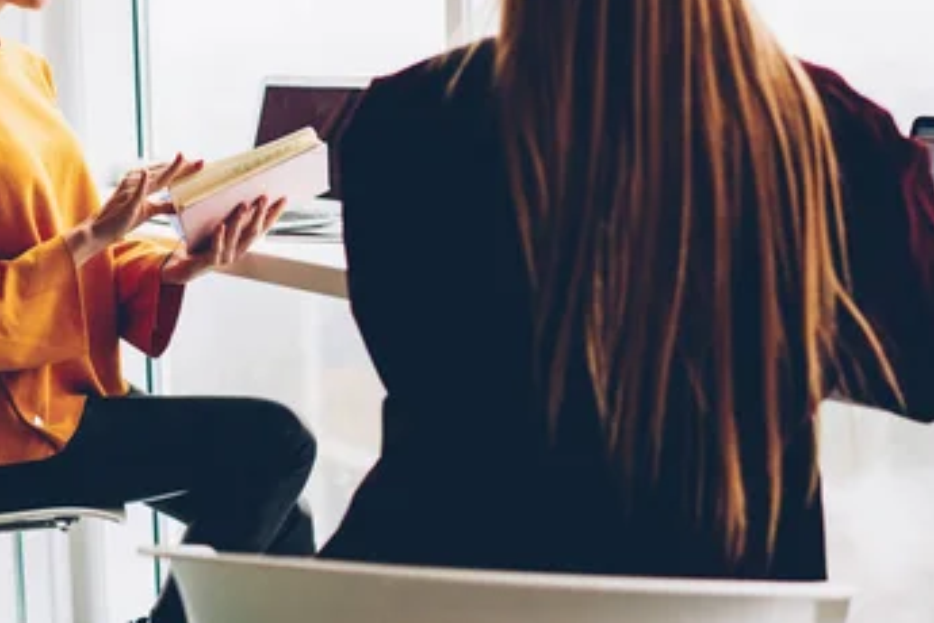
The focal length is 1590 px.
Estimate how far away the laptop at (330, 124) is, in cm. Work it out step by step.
Opposite edges: (316, 78), (285, 235)
True size: about 22.5 cm
Size in the image = sqrt((316 - 285)^2 + (235 - 78)^2) = 160 px
Distance = focal length * true size / size in the image = 1590 * 22.5 / 160 = 223.6 cm
